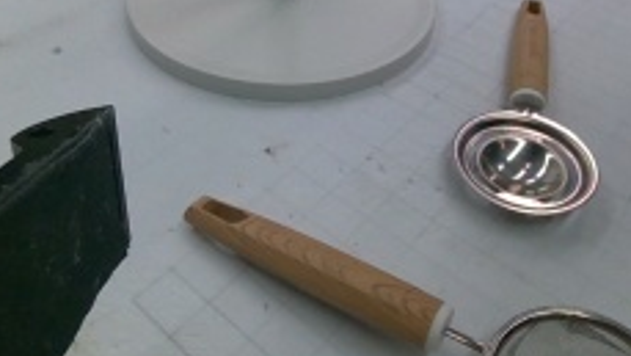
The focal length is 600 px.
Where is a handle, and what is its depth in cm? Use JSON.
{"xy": [376, 299], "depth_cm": 22.6}
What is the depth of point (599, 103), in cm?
36.2
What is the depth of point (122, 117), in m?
0.322
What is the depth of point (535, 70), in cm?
35.0
